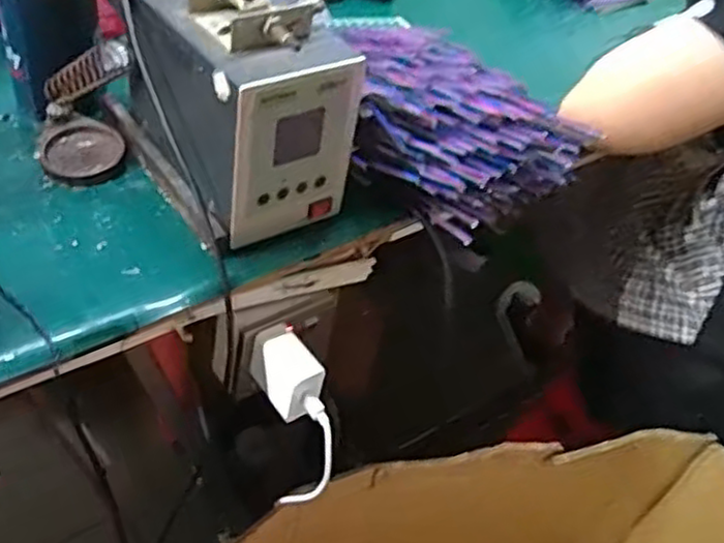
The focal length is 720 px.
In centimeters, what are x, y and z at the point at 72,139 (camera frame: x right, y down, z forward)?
(-23.9, -10.9, 55.8)

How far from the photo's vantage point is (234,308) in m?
0.521

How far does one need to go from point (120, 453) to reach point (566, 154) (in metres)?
0.814

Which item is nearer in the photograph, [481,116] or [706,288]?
[481,116]

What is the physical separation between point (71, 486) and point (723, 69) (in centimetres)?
97.4

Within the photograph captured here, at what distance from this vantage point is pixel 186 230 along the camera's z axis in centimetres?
51.3

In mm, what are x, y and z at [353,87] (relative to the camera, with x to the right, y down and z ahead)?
(-7, -124, 478)

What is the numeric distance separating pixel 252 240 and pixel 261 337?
0.240ft

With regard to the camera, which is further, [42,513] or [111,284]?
[42,513]

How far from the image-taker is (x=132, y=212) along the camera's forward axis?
52.2cm

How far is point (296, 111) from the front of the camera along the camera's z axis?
0.456 metres

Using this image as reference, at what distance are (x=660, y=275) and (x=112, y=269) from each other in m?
0.526

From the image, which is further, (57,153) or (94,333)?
(57,153)

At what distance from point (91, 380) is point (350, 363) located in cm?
40.3

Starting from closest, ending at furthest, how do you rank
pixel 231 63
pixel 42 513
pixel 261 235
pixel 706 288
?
pixel 231 63 < pixel 261 235 < pixel 706 288 < pixel 42 513

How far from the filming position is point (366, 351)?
1.109m

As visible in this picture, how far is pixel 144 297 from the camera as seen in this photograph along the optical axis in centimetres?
47.1

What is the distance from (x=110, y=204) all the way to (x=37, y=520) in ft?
2.363

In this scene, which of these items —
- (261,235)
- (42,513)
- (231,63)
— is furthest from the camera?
(42,513)

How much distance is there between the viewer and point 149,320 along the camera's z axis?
46.5cm

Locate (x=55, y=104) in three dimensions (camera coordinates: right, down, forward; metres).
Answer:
(-0.256, -0.139, 0.557)

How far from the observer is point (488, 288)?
56.02 inches

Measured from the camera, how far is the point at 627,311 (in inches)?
30.92
